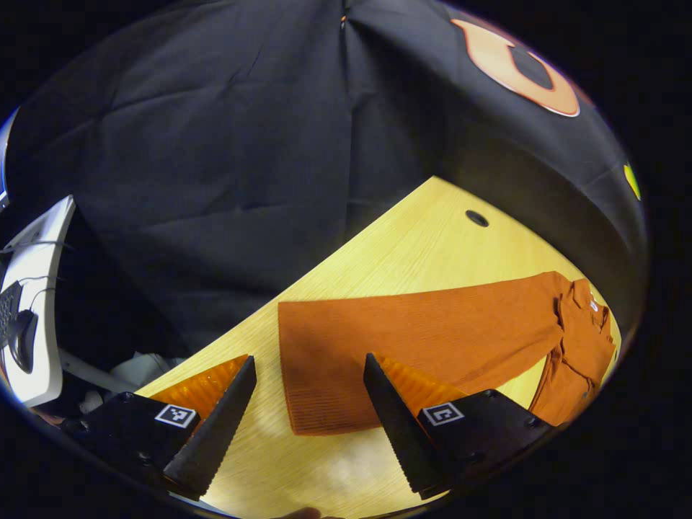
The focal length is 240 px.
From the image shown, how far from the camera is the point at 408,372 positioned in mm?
115

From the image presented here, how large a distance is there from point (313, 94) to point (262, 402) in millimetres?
563

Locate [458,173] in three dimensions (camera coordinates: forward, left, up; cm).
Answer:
(48.1, -28.0, 23.6)

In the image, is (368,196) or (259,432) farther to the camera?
(368,196)

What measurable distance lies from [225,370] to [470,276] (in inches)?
10.99

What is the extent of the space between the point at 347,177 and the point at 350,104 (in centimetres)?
20.9

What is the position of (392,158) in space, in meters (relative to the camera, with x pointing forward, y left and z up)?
(0.524, -0.125, 0.288)

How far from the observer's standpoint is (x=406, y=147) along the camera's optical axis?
1.613 ft

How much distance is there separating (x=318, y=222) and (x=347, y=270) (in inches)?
15.45

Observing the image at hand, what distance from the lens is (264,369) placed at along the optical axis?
142 millimetres

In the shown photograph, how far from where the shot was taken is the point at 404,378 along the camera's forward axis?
0.11 metres

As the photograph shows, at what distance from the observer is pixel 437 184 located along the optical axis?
0.51m

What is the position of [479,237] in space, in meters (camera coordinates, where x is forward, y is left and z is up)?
(0.344, -0.229, 0.043)

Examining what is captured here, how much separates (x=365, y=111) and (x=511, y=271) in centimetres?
47.2

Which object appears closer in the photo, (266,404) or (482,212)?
(266,404)

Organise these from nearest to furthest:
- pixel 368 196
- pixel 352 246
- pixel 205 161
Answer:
1. pixel 352 246
2. pixel 205 161
3. pixel 368 196

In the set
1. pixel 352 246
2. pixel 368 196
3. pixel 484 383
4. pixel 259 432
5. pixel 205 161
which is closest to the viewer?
pixel 259 432

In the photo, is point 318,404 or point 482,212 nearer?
point 318,404

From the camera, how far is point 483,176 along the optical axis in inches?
17.26

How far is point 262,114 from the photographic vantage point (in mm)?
356

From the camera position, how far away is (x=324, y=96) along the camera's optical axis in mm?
376

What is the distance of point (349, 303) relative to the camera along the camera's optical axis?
203 mm

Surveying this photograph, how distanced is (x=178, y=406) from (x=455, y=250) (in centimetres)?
33.7
